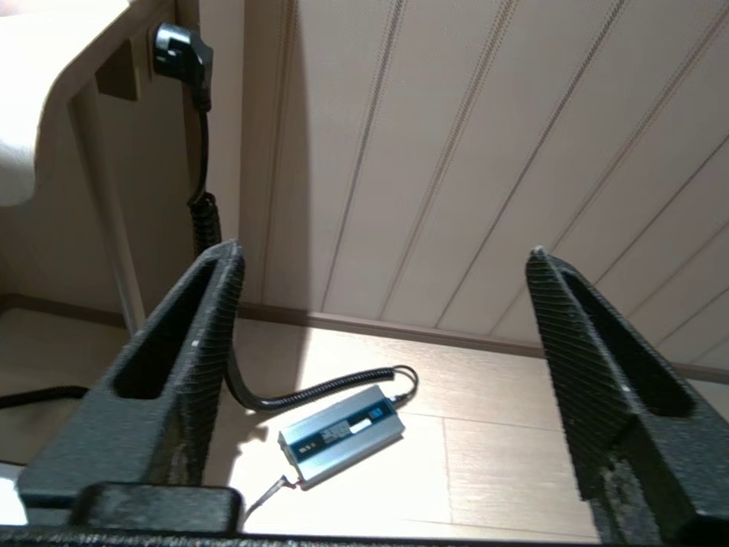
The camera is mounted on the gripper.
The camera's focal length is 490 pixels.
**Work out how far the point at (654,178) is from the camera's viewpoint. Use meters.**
0.669 m

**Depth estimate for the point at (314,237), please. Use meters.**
0.810 m

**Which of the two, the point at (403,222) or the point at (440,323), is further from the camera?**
the point at (440,323)

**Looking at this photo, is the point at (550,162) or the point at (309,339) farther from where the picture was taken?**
the point at (309,339)

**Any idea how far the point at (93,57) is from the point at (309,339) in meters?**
0.792 m

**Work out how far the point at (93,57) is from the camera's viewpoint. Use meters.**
0.252 m

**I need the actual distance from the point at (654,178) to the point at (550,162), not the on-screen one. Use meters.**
0.140 m

